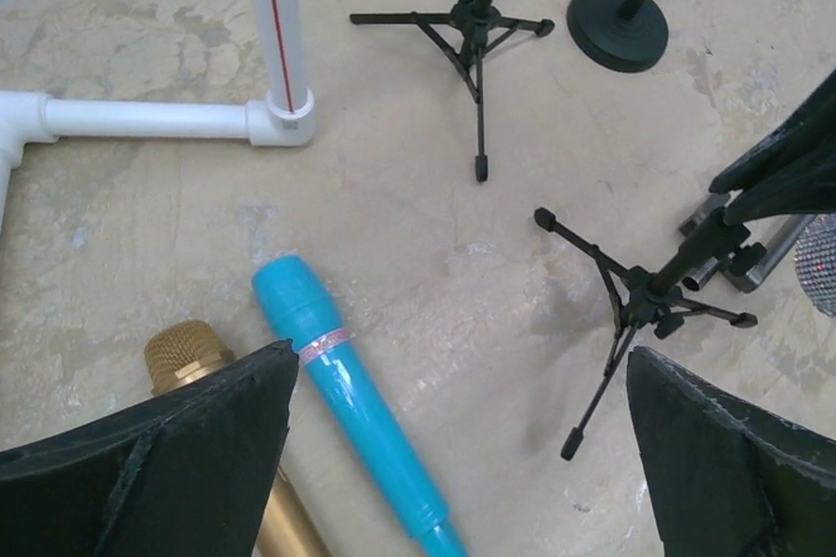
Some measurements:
Which side edge of the image, right or left, would the gold microphone @ (187, 353) reach first if pushed sideways along the shortest route out?
[A] left
[B] right
Answer: A
If this image were rotated 180 degrees, which side of the gripper would the blue microphone @ (295, 300) be on, right or left?
[A] left
[B] right
Answer: B
